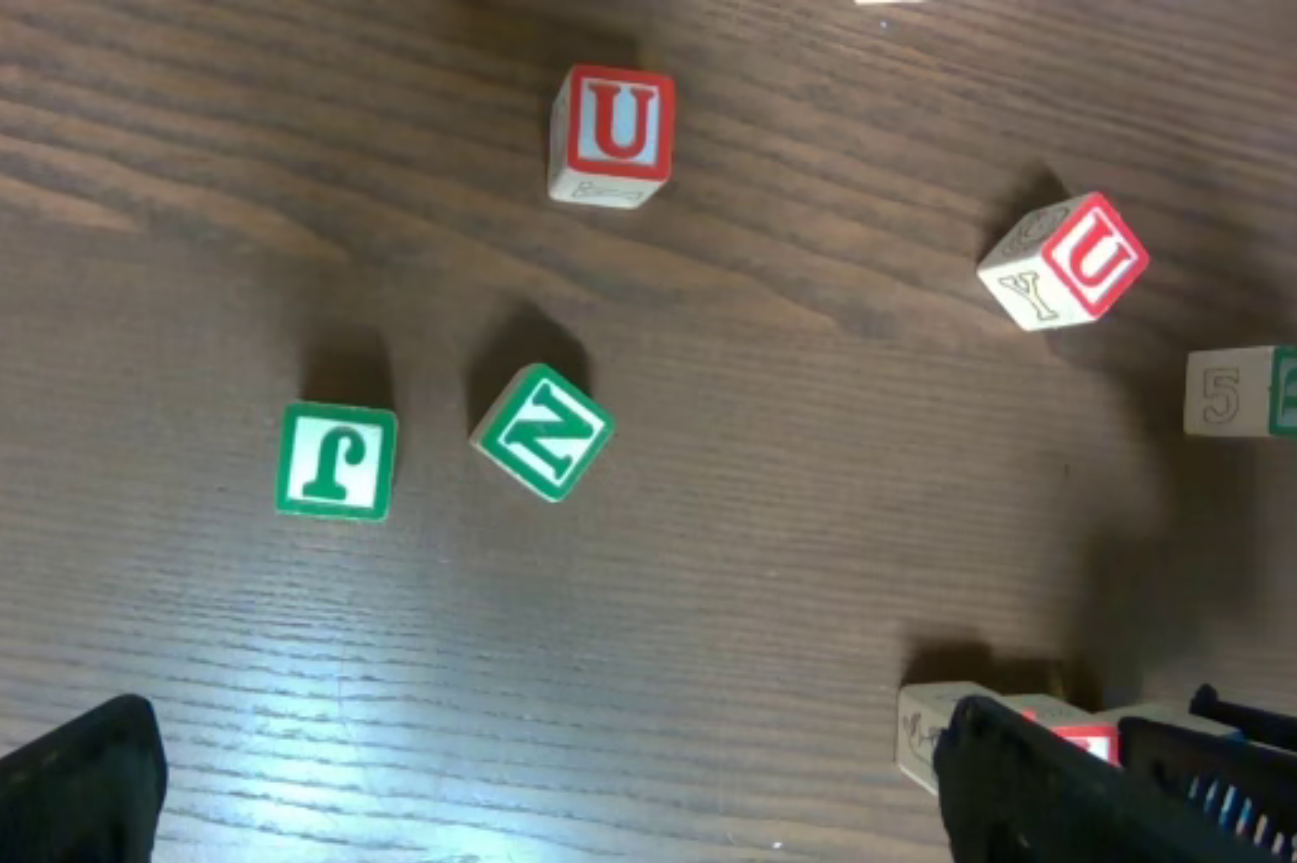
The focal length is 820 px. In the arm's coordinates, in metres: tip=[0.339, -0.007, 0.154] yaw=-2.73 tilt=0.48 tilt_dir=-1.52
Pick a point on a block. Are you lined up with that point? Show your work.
Block: at (1068, 261)
Spot straight below the gripper: (442, 557)
Gap right in the picture ≈ 0.191 m
Gap up in the picture ≈ 0.095 m
Picture right, in the arm's axes = (cos(yaw), sin(yaw)) = (cos(-2.73), sin(-2.73)) = (-0.916, -0.400)
Picture up, in the arm's axes = (-sin(yaw), cos(yaw)) = (0.400, -0.916)
Move = gap right · picture right + gap up · picture up = 0.191 · (-0.916, -0.400) + 0.095 · (0.400, -0.916) = (-0.137, -0.163) m
Goal = tip + move = (0.339, -0.007) + (-0.137, -0.163) = (0.202, -0.170) m
Length of the move = √((-0.137)² + (-0.163)²) = 0.213 m
Lined up (within 0.02 m)? 0.213 ≥ 0.02, so no
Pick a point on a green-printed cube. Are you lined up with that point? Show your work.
Green-printed cube: at (546, 430)
Spot straight below the gripper: (442, 557)
Gap right in the picture ≈ 0.026 m
Gap up in the picture ≈ 0.040 m
Picture right, in the arm's axes = (cos(yaw), sin(yaw)) = (cos(-2.73), sin(-2.73)) = (-0.916, -0.400)
Picture up, in the arm's axes = (-sin(yaw), cos(yaw)) = (0.400, -0.916)
Move = gap right · picture right + gap up · picture up = 0.026 · (-0.916, -0.400) + 0.040 · (0.400, -0.916) = (-0.008, -0.047) m
Goal = tip + move = (0.339, -0.007) + (-0.008, -0.047) = (0.331, -0.054) m
Length of the move = √((-0.008)² + (-0.047)²) = 0.048 m
Lined up (within 0.02 m)? 0.048 ≥ 0.02, so no
